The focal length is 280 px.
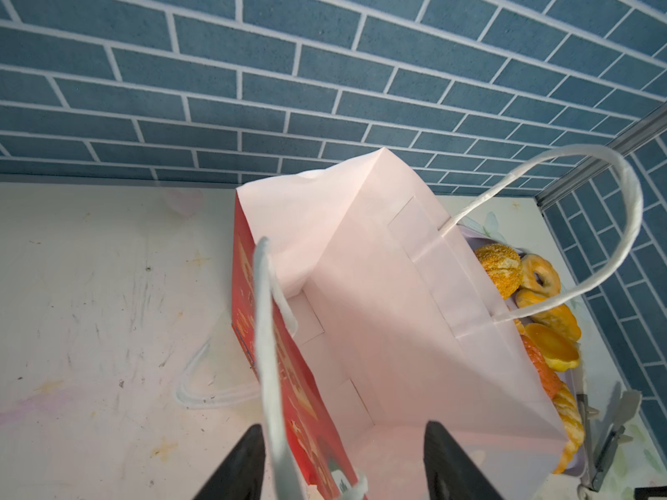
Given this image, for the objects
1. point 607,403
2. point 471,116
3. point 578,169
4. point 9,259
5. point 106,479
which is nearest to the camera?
point 106,479

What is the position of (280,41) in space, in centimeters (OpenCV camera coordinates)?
(-5.6, -20.6, 32.0)

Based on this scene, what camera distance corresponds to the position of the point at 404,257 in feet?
0.80

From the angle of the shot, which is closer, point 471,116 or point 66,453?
point 66,453

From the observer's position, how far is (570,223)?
2.355ft

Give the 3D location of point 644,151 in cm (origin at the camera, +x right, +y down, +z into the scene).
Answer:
(66.1, -19.3, 58.9)

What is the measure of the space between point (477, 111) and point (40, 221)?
63.4 cm

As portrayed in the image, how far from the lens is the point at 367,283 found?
295mm

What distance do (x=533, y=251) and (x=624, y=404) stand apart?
0.32 meters

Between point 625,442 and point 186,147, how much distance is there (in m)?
0.86

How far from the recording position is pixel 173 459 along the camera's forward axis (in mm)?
303

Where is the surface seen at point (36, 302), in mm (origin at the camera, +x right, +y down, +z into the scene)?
(-346, 57, 337)

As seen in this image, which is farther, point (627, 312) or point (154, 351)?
point (627, 312)

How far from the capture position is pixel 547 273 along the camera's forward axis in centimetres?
54.8

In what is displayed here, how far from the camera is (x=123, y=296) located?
0.36 metres

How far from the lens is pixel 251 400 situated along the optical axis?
34.8 cm

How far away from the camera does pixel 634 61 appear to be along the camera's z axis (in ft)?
1.44

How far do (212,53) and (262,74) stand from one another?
0.05m

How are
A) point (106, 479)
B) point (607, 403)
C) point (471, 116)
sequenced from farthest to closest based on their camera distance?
point (607, 403)
point (471, 116)
point (106, 479)

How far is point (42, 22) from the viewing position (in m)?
0.27

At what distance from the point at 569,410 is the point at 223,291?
1.862 feet

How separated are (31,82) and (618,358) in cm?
109.3
